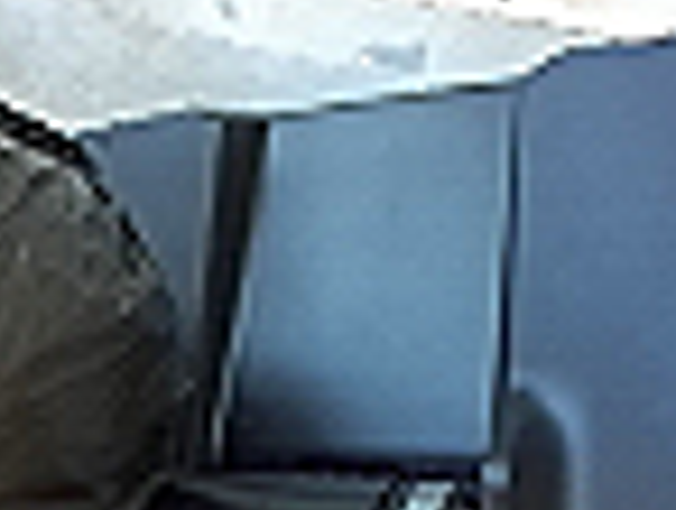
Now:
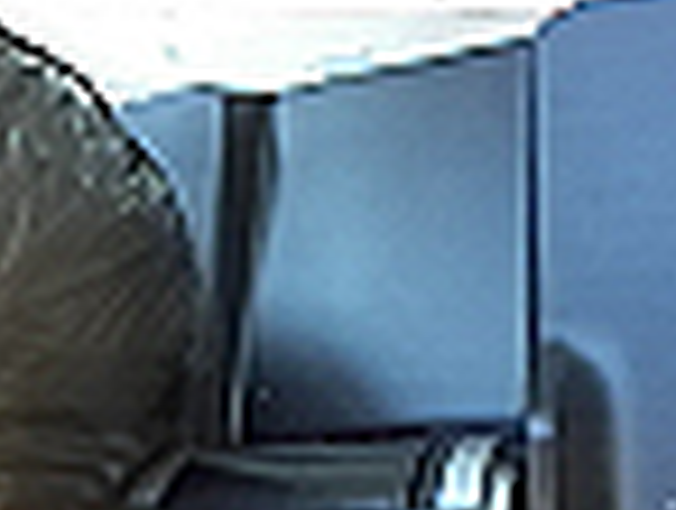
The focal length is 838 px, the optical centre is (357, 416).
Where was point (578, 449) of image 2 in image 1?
[534, 495]
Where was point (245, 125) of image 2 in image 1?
[243, 149]
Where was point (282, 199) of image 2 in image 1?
[274, 223]
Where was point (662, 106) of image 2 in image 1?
[637, 165]
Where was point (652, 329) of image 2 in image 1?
[614, 383]
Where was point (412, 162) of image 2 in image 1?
[400, 195]
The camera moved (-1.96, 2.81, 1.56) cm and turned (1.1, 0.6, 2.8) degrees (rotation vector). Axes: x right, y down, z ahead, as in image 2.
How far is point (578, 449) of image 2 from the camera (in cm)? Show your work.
Same point in image 1: (534, 495)
Lens distortion: small
With the camera's turn undone = (534, 495) rotated by (-1.1, -0.6, -2.8) degrees = (529, 503)
Disparity in y = 503 − 449 = 54 px
Pixels from centre = 503 − 416 = 87 px
Depth = (focal length × move down − pixels from centre × move ahead) / disparity = (838 × 2.81 − 87 × 1.56) / 54 = (2354.78 − 135.72) / 54 = 2219.06 / 54 = 41.1 cm
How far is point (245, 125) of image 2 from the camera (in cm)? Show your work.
Same point in image 1: (243, 149)
Lens distortion: small
With the camera's turn undone = (243, 149) rotated by (-1.1, -0.6, -2.8) degrees = (222, 172)
Disparity in y = 172 − 125 = 47 px
Pixels from centre = 172 − 416 = -244 px
Depth = (focal length × move down − pixels from centre × move ahead) / disparity = (838 × 2.81 − (-244) × 1.56) / 47 = (2354.78 − (-380.64)) / 47 = 2735.42 / 47 = 58.2 cm
